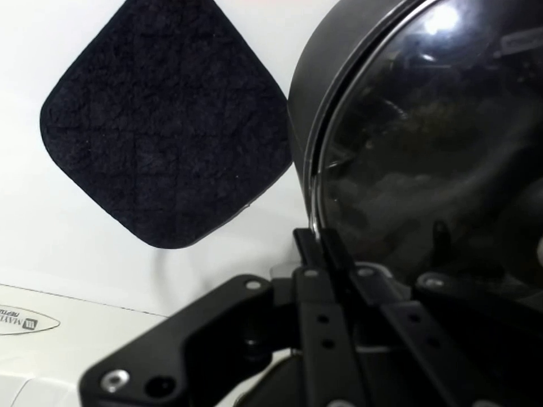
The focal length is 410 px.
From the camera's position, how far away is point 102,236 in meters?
0.346

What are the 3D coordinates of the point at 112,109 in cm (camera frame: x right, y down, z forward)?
(-11.1, -6.5, 28.3)

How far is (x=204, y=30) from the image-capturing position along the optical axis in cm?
26.6

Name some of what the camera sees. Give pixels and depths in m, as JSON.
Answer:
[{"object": "dark blue pot holder", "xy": [172, 124], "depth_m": 0.292}]

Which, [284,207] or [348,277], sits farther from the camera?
[284,207]

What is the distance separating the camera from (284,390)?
85 mm

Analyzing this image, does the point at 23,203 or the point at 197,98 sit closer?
the point at 197,98

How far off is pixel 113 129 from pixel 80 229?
10.3cm

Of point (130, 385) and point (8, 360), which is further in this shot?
point (8, 360)

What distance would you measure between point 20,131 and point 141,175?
9.4cm

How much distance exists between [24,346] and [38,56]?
0.781ft

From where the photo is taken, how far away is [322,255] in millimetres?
143

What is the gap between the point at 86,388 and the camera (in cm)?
7.8

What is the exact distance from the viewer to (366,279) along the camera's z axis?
0.126 m

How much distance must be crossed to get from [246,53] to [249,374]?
216 mm

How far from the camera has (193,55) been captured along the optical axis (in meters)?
0.271

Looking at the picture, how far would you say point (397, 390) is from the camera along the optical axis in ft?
0.282

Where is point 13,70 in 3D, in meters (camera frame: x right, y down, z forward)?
(-0.176, -0.091, 0.274)
